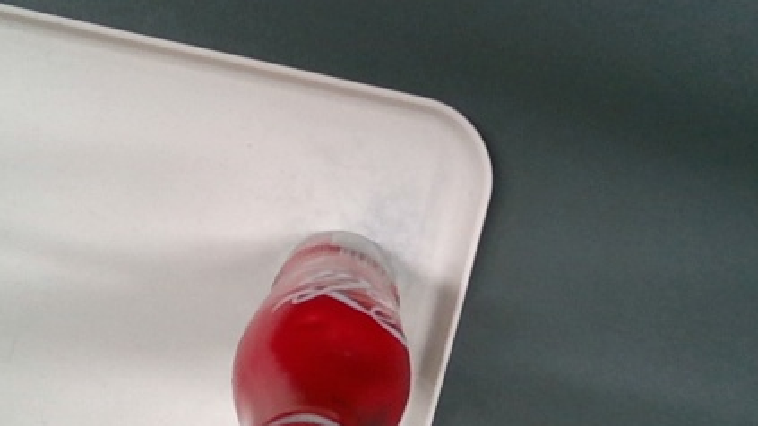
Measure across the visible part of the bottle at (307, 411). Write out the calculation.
Real size ≈ 4.4 cm
Edges: (238, 407), (400, 418)
Apparent size = √((400 - 238)² + (418 - 407)²) = 162 px
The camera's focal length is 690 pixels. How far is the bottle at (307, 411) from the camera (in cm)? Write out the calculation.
Distance from the camera = focal length × real size / apparent size = 690 × 4.4 / 162 = 18.7 cm
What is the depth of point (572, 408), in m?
0.316
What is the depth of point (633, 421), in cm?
31.6
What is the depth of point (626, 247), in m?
0.305
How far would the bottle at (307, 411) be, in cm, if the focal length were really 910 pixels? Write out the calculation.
Distance from the camera = focal length × real size / apparent size = 910 × 4.4 / 162 = 24.7 cm
